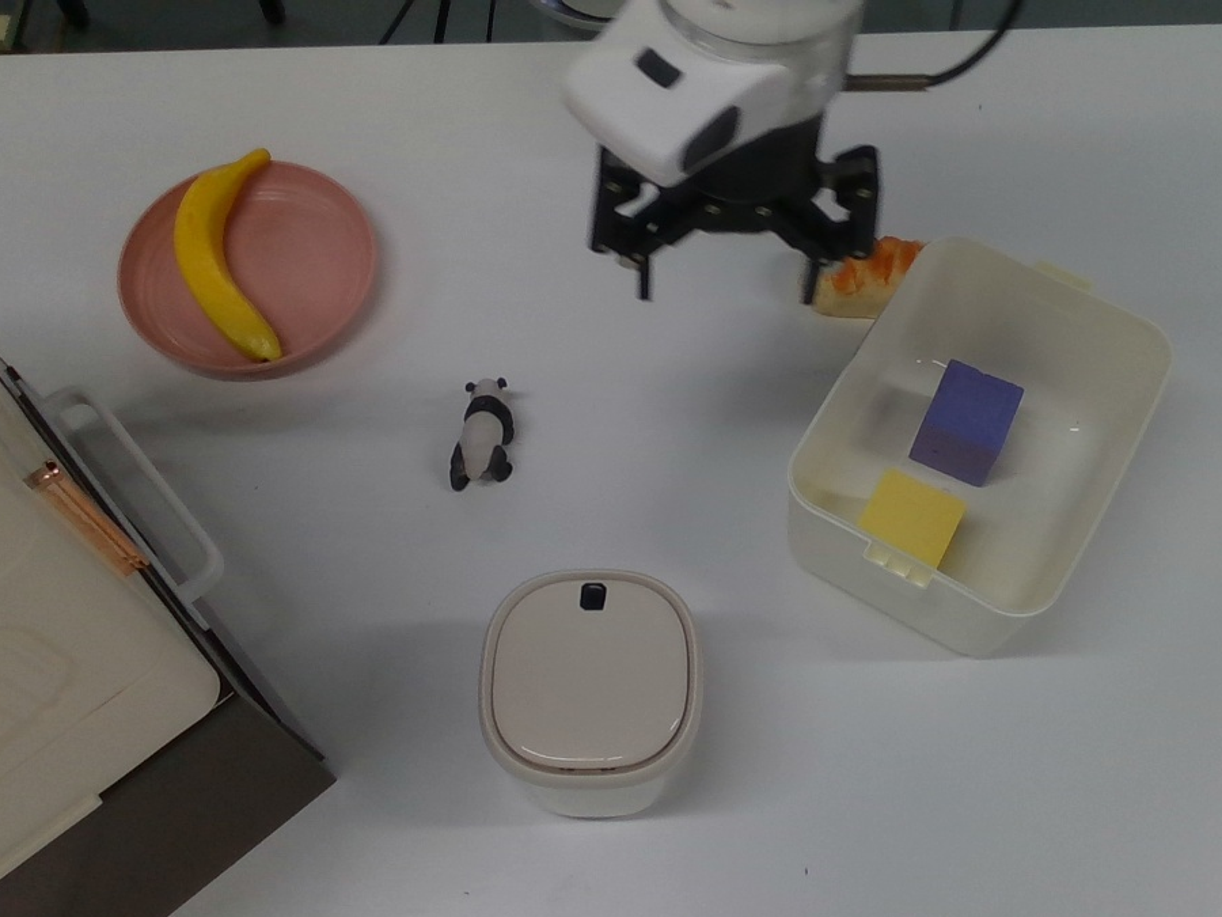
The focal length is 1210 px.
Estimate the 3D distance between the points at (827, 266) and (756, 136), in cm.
13.9
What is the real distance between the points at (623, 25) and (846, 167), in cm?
15.1
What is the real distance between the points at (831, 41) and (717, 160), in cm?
8.1
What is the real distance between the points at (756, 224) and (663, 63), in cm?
14.6
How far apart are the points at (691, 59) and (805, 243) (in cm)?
15.8
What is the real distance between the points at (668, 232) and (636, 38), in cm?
13.6
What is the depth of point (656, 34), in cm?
49.2
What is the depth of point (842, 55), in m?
0.511
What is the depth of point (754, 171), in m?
0.552
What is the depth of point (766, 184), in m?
0.560
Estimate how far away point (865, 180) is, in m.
0.596
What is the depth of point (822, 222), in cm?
64.9
